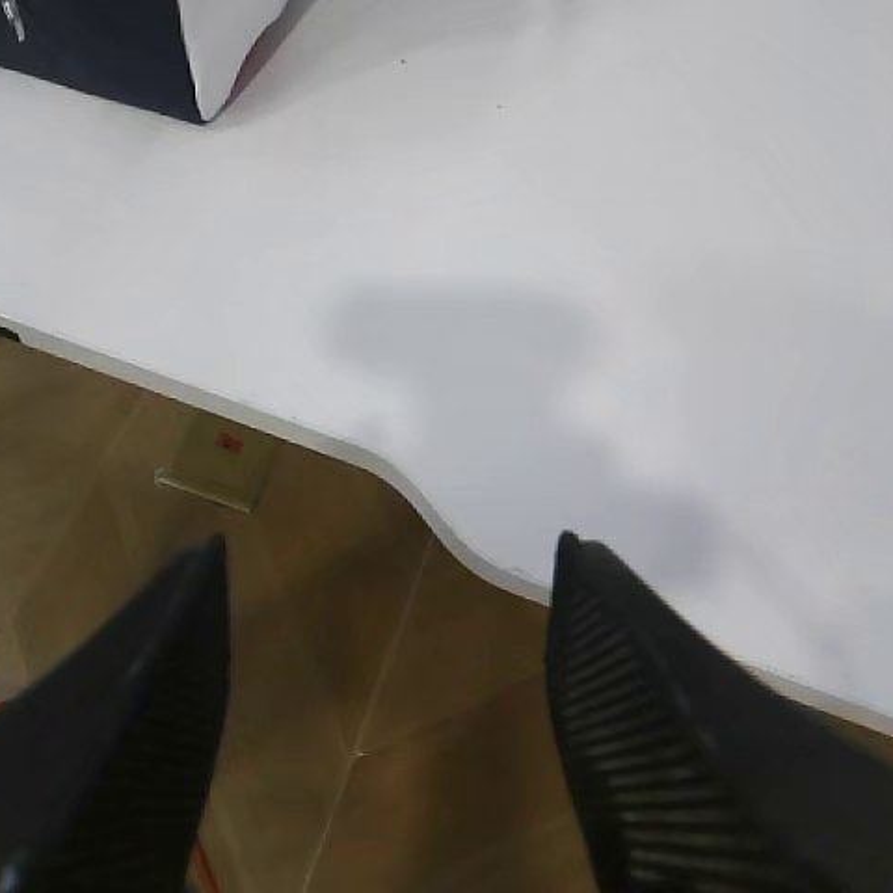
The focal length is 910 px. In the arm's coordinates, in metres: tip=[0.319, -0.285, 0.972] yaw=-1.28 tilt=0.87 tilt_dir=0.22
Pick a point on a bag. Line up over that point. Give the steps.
Bag: at (166, 56)
Going straight down, the gripper lands at: (301, 816)
Error right in the picture ≈ -0.067 m
Error up in the picture ≈ 0.251 m
Picture right, in the arm's axes = (cos(yaw), sin(yaw)) = (cos(-1.28), sin(-1.28)) = (0.287, -0.958)
Picture up, in the arm's axes = (-sin(yaw), cos(yaw)) = (0.958, 0.287)
Move = error right × picture right + error up × picture up = -0.067 × (0.287, -0.958) + 0.251 × (0.958, 0.287) = (0.221, 0.136) m
Goal = tip + move = (0.319, -0.285) + (0.221, 0.136) = (0.540, -0.149) m
Distance to move = √(0.221² + 0.136²) = 0.259 m
Lined up to begin with (within 0.02 m)? 0.259 ≥ 0.02, so no
